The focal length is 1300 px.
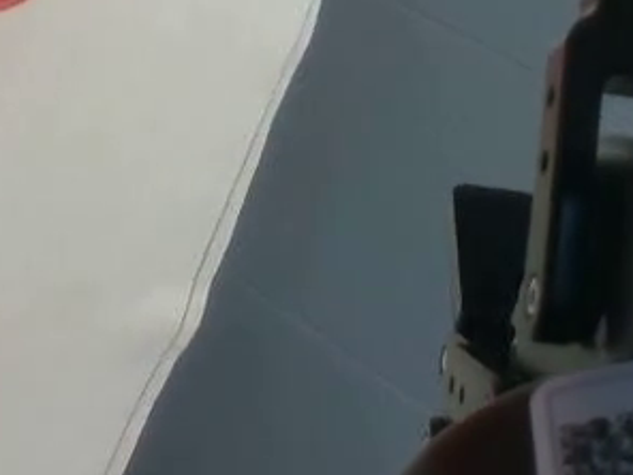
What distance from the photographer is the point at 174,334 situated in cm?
84.5

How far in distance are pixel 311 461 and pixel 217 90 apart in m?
0.948

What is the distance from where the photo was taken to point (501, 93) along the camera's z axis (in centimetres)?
139.6

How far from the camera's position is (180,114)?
0.726m

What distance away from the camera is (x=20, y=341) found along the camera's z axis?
0.724 metres

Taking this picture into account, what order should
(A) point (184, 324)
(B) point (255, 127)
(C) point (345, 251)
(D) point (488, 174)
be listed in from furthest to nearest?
(C) point (345, 251) → (D) point (488, 174) → (A) point (184, 324) → (B) point (255, 127)

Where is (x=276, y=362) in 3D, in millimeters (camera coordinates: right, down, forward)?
(-49, 156, 1633)

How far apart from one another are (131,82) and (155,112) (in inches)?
1.31

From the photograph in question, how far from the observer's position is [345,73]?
150.8 cm

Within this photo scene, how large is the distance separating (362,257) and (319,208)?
3.17 inches

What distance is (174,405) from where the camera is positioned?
1.740 m

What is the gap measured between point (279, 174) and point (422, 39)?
0.852ft

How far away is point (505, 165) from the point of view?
1410mm

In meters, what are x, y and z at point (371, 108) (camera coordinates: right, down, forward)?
(0.063, -0.150, 1.495)

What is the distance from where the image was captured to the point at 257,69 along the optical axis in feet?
2.494

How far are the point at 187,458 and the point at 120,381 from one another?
93.6 cm

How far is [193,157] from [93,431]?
196 mm

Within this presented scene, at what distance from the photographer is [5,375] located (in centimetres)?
73.0

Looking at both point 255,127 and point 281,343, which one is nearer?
point 255,127

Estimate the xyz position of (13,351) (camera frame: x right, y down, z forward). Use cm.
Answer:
(-16.4, 6.2, 72.6)

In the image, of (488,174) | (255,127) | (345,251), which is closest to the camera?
(255,127)

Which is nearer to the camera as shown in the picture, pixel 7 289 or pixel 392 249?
pixel 7 289

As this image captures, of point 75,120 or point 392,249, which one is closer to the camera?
point 75,120
